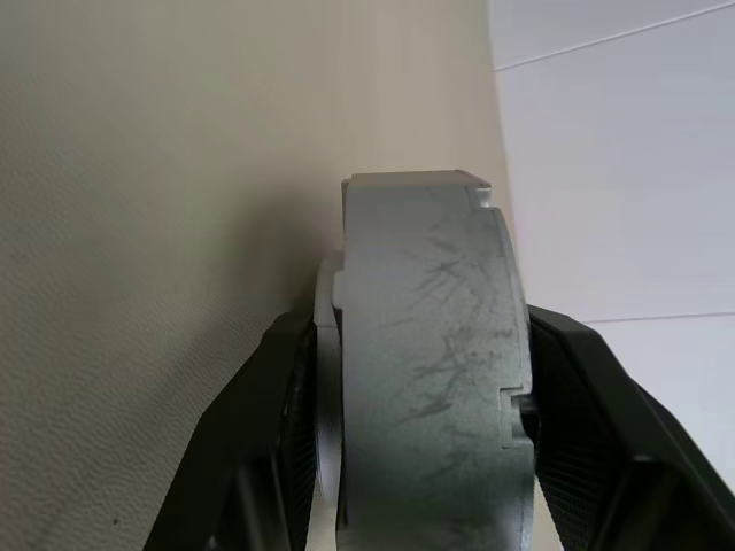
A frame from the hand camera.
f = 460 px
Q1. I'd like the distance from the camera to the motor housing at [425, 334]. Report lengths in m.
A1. About 0.071 metres.

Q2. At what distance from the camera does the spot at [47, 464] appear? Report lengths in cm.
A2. About 6.6 centimetres.

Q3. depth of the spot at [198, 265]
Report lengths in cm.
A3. About 9.4 centimetres.

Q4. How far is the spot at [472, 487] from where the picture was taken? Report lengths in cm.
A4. About 6.7 centimetres.

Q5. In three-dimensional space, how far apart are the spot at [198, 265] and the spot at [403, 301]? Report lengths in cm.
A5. About 4.6 centimetres.

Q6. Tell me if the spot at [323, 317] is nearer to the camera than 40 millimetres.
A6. No.

